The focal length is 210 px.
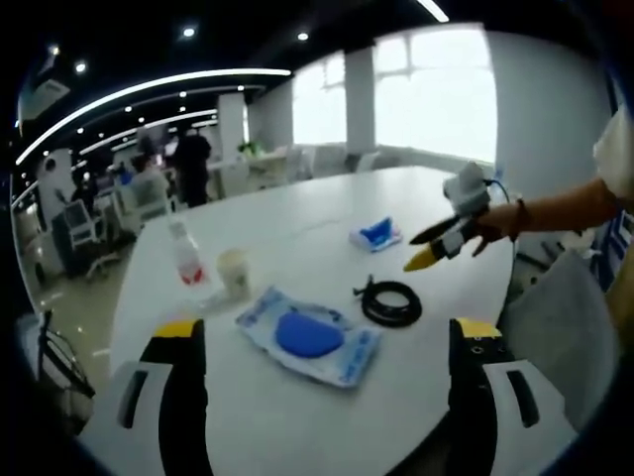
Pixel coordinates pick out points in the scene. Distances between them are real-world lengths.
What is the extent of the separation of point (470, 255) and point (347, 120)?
322.1 centimetres

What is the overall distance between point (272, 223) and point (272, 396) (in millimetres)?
567

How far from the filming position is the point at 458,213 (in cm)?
28.5

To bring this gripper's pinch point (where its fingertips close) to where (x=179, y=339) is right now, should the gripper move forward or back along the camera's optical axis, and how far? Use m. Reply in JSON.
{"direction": "back", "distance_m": 0.061}

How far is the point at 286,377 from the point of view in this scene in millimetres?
230

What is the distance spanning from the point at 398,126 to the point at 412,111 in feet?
1.006

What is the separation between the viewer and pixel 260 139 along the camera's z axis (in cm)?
561.5

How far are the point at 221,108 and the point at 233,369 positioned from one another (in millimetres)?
6000

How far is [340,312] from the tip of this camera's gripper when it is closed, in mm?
225

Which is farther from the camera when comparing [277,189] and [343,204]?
[277,189]

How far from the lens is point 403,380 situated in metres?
0.215

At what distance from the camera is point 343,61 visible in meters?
2.680

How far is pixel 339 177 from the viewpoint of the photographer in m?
1.394

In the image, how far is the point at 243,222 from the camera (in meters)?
0.717

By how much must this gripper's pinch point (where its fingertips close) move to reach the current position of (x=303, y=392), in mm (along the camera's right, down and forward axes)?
(-26, 152, 86)

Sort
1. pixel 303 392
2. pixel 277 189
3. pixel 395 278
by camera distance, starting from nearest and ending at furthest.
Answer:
1. pixel 303 392
2. pixel 395 278
3. pixel 277 189

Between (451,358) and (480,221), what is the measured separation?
10.42 inches

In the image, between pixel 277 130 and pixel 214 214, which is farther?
pixel 277 130

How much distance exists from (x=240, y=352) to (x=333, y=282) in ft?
0.750

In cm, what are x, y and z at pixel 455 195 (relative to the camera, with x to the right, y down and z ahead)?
(19.8, -5.6, 27.6)

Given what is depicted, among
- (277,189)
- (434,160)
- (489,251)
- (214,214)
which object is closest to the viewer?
(489,251)

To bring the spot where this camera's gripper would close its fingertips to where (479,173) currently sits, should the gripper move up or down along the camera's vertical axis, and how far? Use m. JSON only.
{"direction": "up", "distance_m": 0.142}

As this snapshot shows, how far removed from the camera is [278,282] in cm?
42.1

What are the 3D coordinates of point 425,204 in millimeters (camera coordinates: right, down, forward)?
(441, -122, 854)

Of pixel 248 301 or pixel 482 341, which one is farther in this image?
pixel 248 301

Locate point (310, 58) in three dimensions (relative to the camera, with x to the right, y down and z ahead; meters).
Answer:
(-0.312, -3.579, 3.221)

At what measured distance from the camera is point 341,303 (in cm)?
36.1
